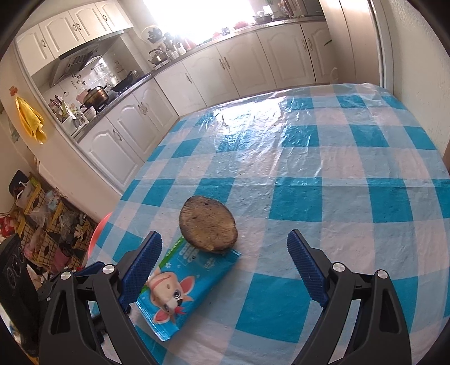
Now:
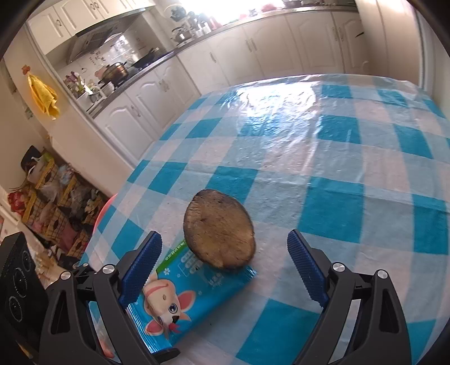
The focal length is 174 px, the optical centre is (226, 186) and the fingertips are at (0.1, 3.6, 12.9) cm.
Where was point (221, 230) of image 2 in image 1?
[209, 223]
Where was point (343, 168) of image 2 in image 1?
[304, 167]
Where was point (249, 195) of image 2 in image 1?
[229, 197]
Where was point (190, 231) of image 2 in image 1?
[185, 227]
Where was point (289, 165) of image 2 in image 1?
[259, 171]
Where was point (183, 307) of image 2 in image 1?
[185, 291]
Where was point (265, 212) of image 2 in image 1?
[243, 208]
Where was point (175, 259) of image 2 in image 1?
[175, 254]
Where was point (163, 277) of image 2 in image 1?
[166, 270]
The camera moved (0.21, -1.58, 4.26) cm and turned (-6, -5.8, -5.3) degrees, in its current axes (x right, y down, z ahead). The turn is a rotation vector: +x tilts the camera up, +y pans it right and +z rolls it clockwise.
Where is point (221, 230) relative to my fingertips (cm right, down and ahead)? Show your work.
Match in image 1: (209, 223)
Lens distortion: small
Without the rotation = (209, 223) rotated by (6, 5.8, 5.3) degrees = (224, 203)
Parallax in y = 203 - 230 = -27 px
Pixels from centre = 203 - 186 = 17 px
Depth = (focal length * move down - pixels from centre * move ahead) / parallax = (174 * (-1.58) - 17 * 4.26) / (-27) = (-274.92 - 72.42) / (-27) = -347.34 / (-27) = 12.9 cm
Right of the camera = (x - centre x) * depth / focal length = (221 - 226) * 12.9 / 174 = -0.4 cm
Down from the camera = (y - centre y) * depth / focal length = (230 - 186) * 12.9 / 174 = 3.3 cm
Offset = (right, down, depth) - fingertips = (-0.4, 3.3, 12.9) - (0.1, 3.6, 12.9) = (-0.5, -0.3, 0.0) cm
Would the fingertips close on that exact spot? yes
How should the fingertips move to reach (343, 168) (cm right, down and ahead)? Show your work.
Match in image 1: (304, 167)
Lens distortion: too large to triangulate
Depth by eye: about 14.2 cm
Right of the camera: about 11.5 cm
Down from the camera: about -1.8 cm
Offset = (right, down, depth) - fingertips = (11.5, -1.8, 14.2) - (0.1, 3.6, 12.9) = (11.4, -5.4, 1.3) cm
Would the fingertips close on that exact spot? no
